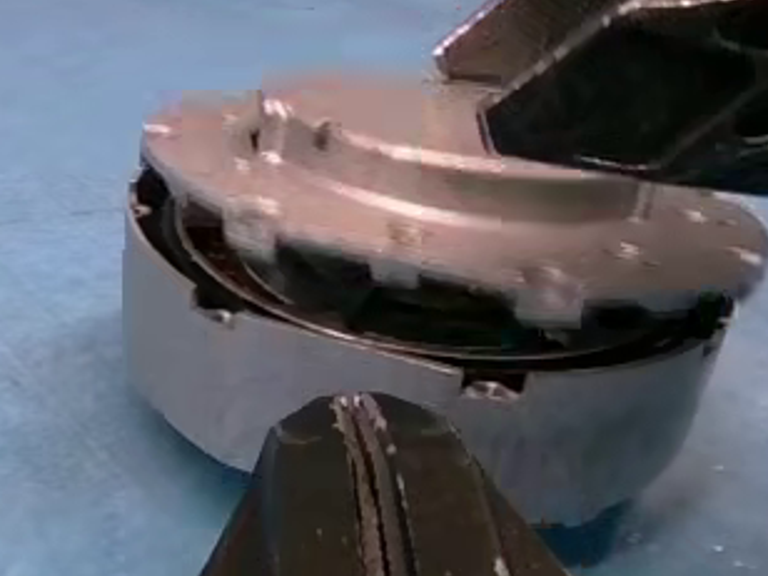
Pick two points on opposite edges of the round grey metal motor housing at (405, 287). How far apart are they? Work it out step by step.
Actual span ≈ 7.4 cm
Edge pixels: (126, 236), (720, 345)
Span in pixels = √((720 - 126)² + (345 - 236)²) = 604 px
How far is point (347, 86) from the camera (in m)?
0.139
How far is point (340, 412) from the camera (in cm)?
9.1
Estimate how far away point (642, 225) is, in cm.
12.2
